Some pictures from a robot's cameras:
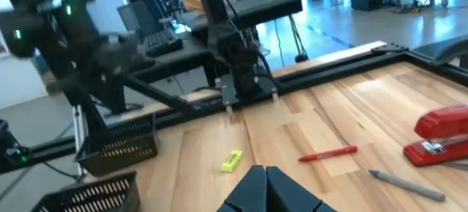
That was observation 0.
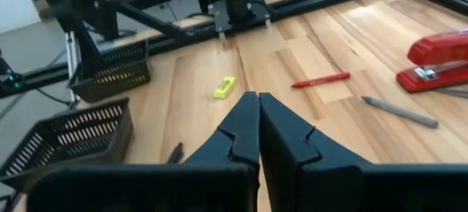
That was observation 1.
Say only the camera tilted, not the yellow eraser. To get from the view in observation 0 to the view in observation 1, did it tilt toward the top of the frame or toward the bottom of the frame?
toward the bottom of the frame
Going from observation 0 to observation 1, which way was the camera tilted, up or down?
down
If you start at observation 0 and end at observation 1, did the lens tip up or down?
down
